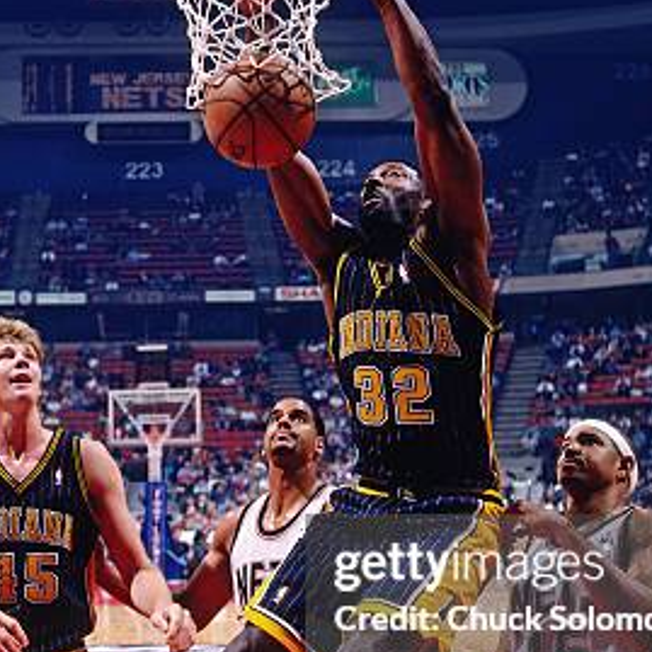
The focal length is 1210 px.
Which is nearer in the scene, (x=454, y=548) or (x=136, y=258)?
(x=454, y=548)

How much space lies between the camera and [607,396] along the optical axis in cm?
2960

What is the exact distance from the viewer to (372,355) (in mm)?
3375

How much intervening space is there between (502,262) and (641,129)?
598 centimetres

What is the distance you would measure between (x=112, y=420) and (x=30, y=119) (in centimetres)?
1214

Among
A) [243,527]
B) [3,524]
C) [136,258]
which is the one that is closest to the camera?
[3,524]

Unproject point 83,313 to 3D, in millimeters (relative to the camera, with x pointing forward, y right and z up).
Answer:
(32701, -6680, 338)

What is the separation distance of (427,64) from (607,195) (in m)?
31.2

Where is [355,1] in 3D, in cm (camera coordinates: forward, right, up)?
(3284, 73, 872)

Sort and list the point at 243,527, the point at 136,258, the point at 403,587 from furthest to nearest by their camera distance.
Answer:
the point at 136,258 > the point at 243,527 > the point at 403,587

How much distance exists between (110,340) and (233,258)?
4.12 meters

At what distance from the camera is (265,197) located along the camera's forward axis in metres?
35.5

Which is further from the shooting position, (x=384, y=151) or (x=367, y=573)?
(x=384, y=151)

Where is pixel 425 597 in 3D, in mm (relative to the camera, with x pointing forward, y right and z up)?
(2997, 238, -664)

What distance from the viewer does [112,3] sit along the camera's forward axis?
101ft

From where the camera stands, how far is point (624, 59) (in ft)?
115

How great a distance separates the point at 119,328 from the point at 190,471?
5.92 meters

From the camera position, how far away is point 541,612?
11.3 ft

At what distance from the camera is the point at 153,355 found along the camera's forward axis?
3151 cm

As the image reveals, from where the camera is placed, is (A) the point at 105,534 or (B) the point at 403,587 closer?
(B) the point at 403,587

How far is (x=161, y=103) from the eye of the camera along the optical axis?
3251 cm

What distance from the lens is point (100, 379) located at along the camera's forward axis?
30.6 meters

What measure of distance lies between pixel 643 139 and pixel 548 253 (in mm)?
4769
